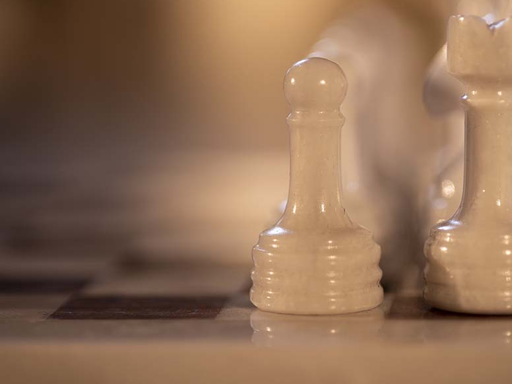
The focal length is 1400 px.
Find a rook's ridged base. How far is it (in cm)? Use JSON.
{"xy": [490, 269], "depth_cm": 26.3}
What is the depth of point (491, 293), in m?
0.263
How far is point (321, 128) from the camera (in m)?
0.269
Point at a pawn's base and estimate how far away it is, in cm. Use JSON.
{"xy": [316, 272], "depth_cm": 26.3}
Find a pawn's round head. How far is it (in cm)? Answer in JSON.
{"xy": [315, 85], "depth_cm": 26.4}
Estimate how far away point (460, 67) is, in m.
0.264
